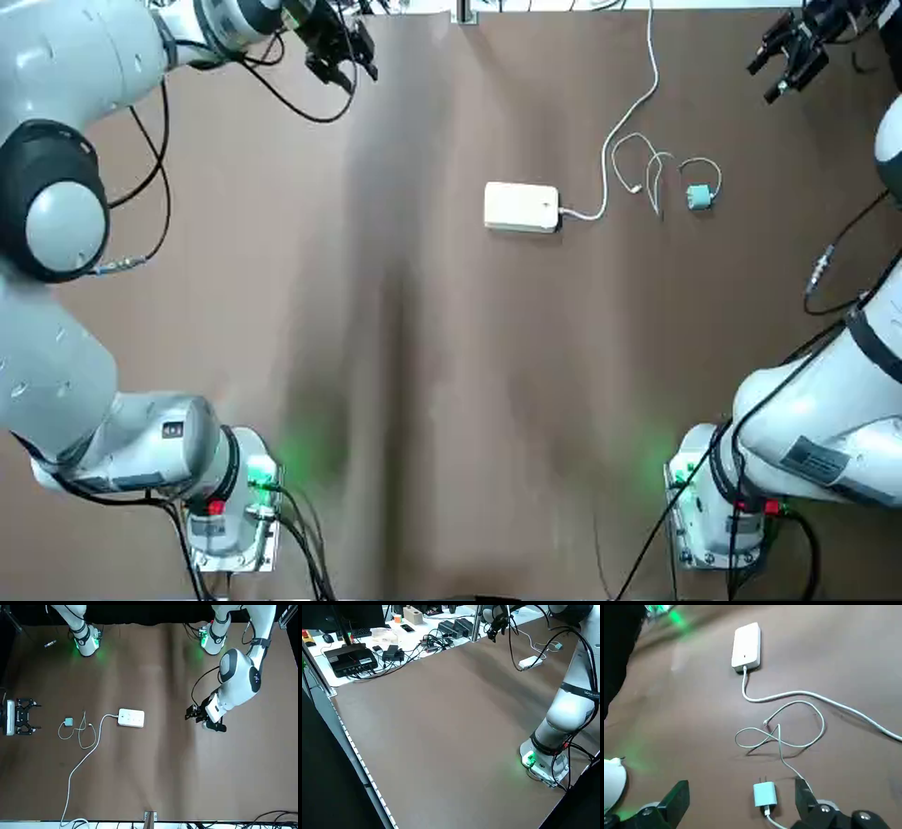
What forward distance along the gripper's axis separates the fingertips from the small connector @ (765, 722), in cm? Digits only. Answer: 30.3
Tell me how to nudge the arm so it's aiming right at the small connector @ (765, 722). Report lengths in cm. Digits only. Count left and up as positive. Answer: -3.8, +0.7
